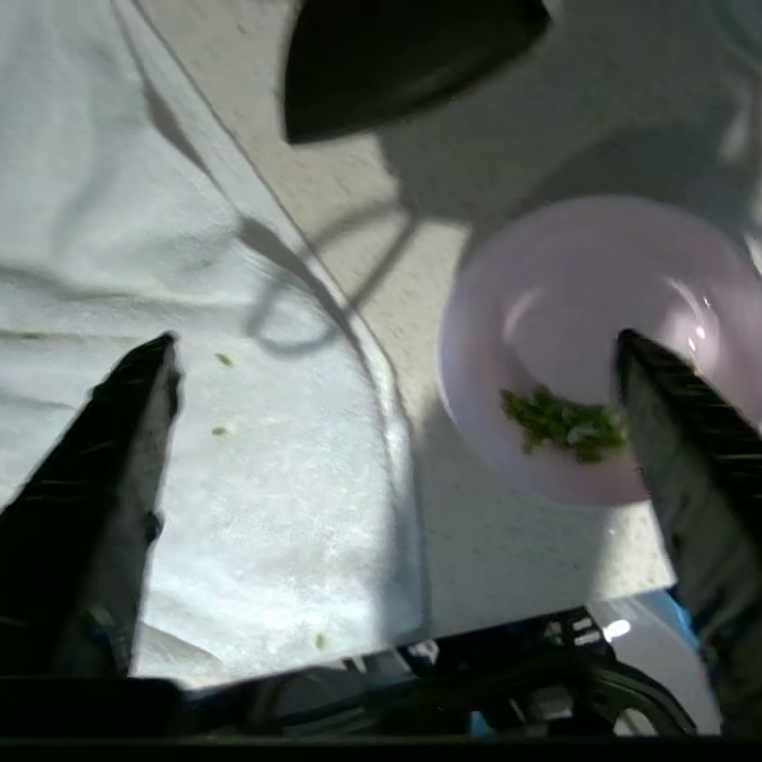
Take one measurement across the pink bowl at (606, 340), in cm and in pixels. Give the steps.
True size ~ 12.5 cm
Opposite edges: (463, 436), (744, 250)
Apparent size = sqrt((744 - 463)**2 + (436 - 250)**2) = 337 px
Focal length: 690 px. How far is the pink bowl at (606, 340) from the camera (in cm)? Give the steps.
Depth = focal length * true size / apparent size = 690 * 12.5 / 337 = 25.6 cm
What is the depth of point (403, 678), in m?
0.376
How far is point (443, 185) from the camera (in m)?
0.292
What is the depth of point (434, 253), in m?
0.303
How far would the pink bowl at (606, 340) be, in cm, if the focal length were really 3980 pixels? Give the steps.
Depth = focal length * true size / apparent size = 3980 * 12.5 / 337 = 147.6 cm
